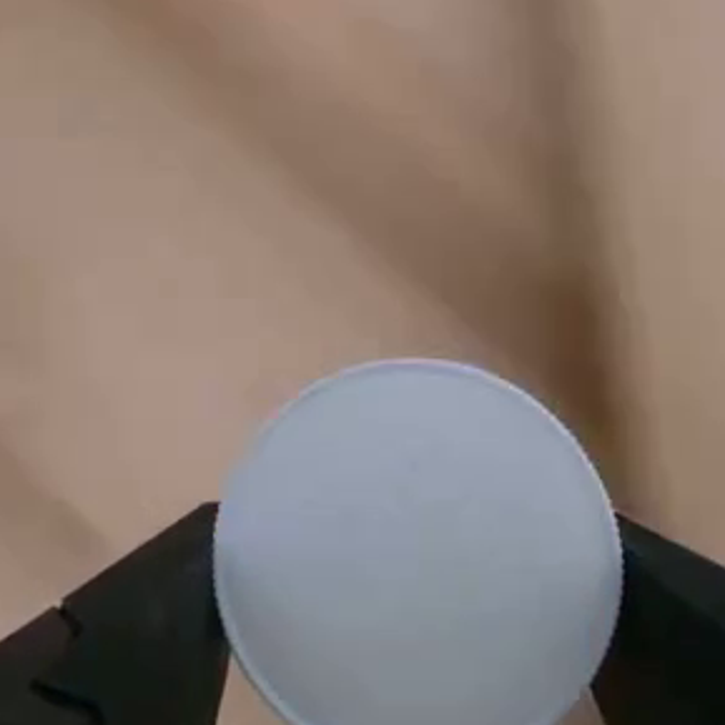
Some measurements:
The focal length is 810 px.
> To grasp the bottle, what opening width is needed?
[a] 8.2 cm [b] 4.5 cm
[b]
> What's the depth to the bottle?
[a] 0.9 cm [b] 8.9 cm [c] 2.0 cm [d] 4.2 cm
[b]
